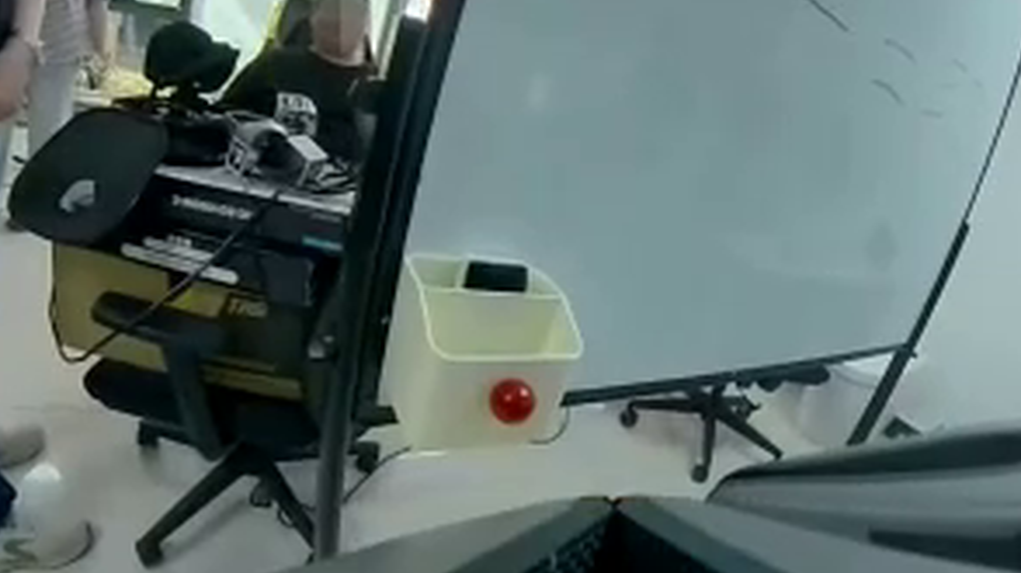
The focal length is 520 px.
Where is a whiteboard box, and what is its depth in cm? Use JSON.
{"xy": [446, 394], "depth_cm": 33.1}
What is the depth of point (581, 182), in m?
0.453
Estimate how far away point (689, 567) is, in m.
0.077
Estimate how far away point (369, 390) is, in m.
0.381
